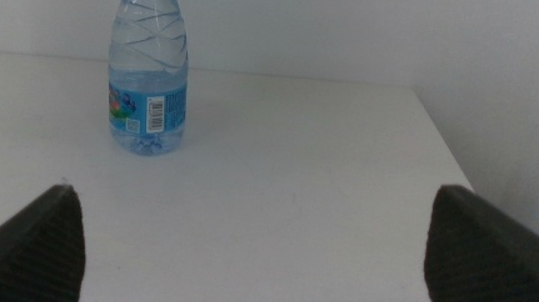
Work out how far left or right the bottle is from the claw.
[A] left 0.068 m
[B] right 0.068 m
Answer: A
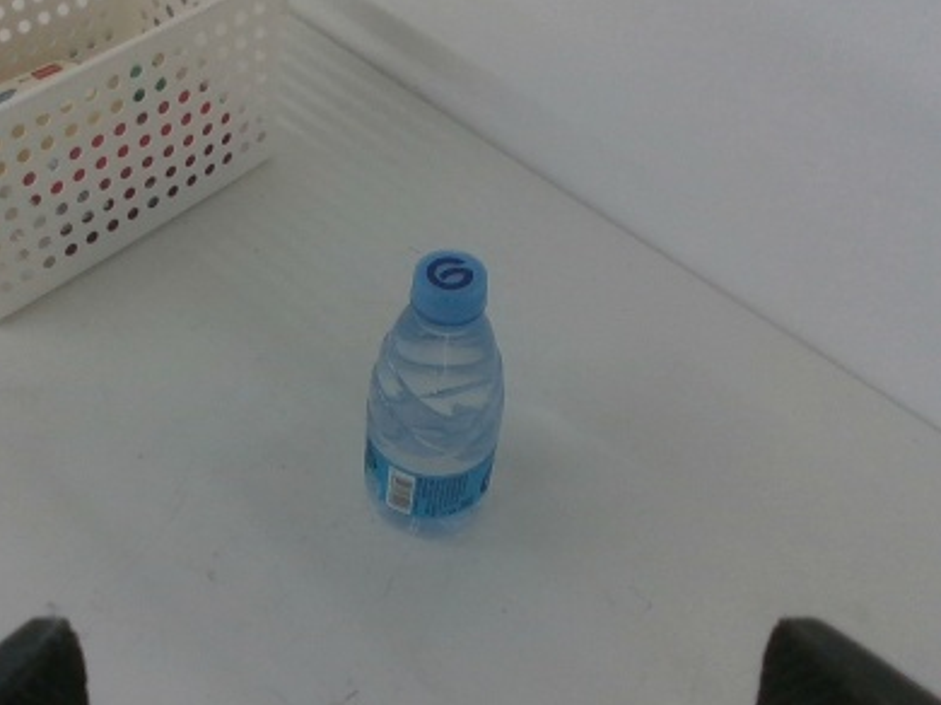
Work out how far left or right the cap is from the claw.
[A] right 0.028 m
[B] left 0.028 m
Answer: A
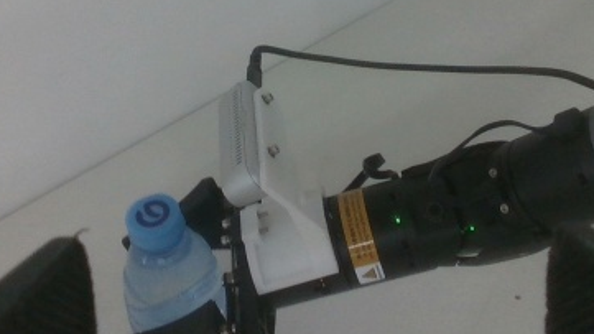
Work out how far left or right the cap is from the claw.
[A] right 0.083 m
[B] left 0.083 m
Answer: B
